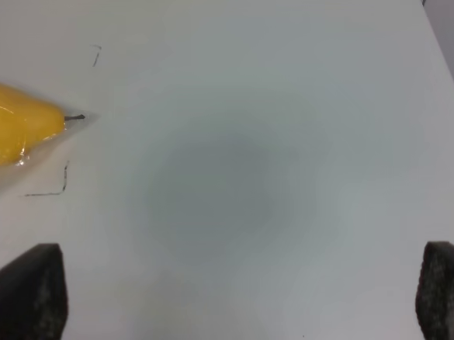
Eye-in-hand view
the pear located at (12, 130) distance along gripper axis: 31.2 centimetres
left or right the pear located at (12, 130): left
